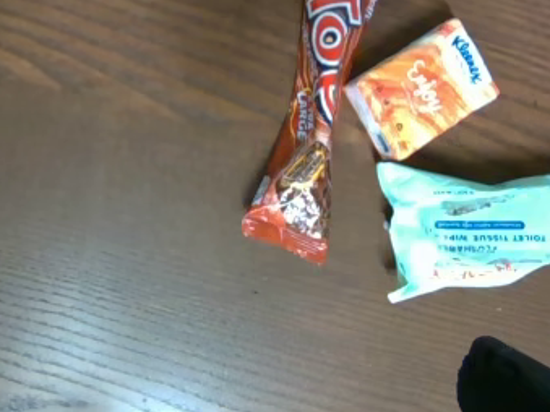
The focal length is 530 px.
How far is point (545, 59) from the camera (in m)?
0.331
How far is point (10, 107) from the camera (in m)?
0.317
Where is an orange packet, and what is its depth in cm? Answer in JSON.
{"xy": [414, 96], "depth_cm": 29.7}
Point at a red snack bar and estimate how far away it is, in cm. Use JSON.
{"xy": [287, 216], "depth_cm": 30.0}
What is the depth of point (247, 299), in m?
0.325
